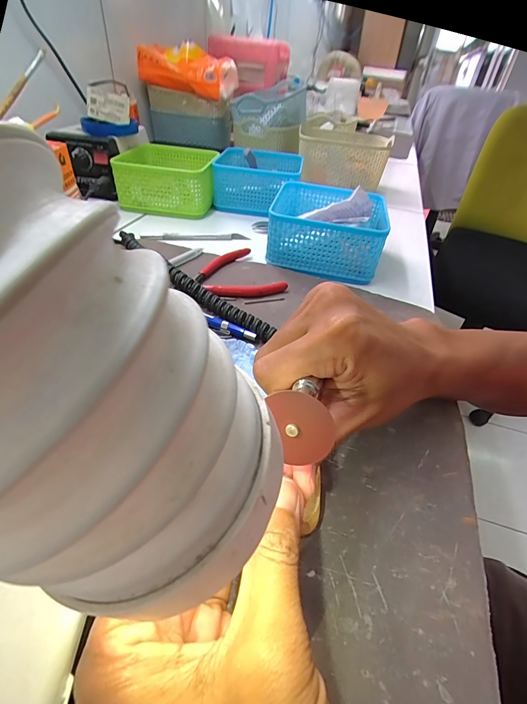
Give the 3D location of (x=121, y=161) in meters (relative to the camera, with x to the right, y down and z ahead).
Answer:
(-0.189, -0.253, 0.457)

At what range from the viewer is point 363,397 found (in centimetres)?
17.6

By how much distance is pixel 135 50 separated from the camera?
0.608 m

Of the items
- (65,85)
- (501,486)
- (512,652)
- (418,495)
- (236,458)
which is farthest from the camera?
(501,486)

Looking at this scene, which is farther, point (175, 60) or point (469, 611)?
point (175, 60)

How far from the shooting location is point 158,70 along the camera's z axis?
0.626 metres

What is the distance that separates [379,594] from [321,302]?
14.4cm

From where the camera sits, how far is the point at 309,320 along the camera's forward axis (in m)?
0.180

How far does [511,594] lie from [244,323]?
39.6cm

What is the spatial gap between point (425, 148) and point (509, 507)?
58.55 inches

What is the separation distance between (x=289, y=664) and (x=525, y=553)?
3.967ft

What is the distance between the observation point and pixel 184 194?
0.472 meters

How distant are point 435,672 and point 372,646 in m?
0.026

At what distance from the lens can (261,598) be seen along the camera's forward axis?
104 millimetres

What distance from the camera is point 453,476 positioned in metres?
0.214

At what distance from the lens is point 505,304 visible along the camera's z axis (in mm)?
1049

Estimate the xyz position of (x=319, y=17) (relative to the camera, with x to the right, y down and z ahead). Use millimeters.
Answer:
(254, -1521, 1567)

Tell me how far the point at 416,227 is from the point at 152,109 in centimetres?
56.1

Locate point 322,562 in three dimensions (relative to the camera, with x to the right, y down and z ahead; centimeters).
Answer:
(2.9, 10.6, 17.2)

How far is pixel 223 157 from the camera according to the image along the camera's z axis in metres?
0.576

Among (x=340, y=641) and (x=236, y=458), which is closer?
(x=236, y=458)

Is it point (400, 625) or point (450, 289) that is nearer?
point (400, 625)

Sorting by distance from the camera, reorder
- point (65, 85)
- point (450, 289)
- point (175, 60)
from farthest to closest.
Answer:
point (450, 289)
point (175, 60)
point (65, 85)
